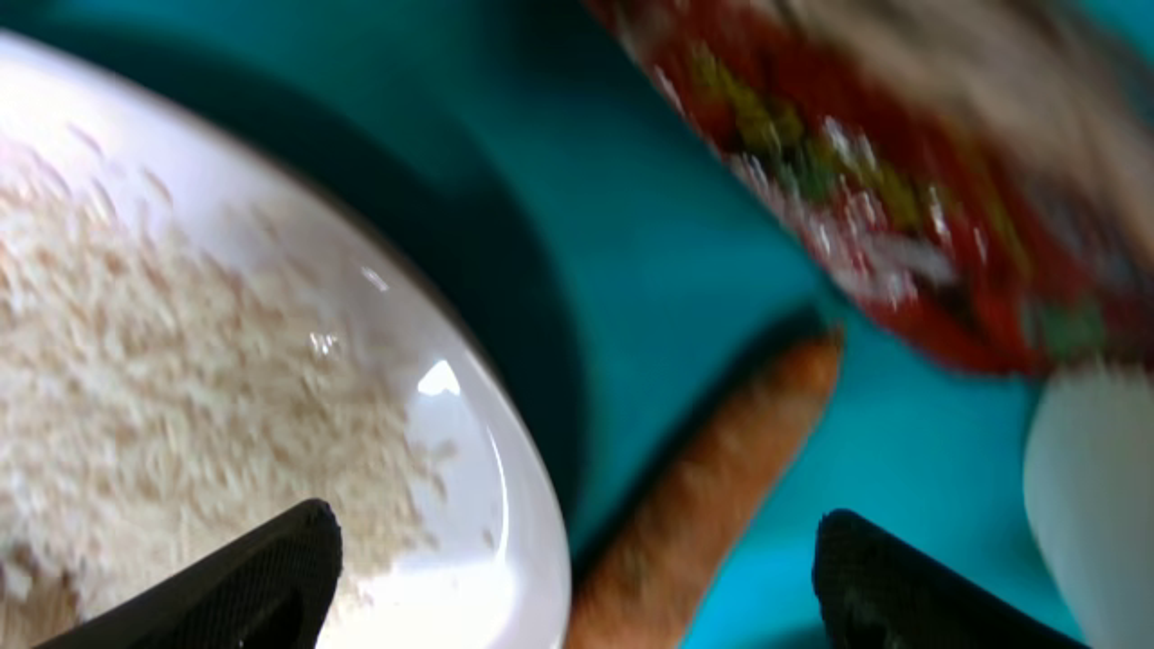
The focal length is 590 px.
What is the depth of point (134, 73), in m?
0.089
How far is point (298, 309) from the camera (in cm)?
10.1
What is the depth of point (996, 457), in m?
0.116
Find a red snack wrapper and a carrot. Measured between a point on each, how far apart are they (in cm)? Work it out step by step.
Red snack wrapper: pixel (976, 251), depth ≈ 7.4 cm
Carrot: pixel (639, 597), depth ≈ 11.4 cm
Gap in the image plane ≈ 7.4 cm
Depth gap = 11.4 - 7.4 = 4.0 cm
Straight-line distance = √(gap in the image plane² + depth gap²) = √(7.4² + 4.0²) = 8.4 cm
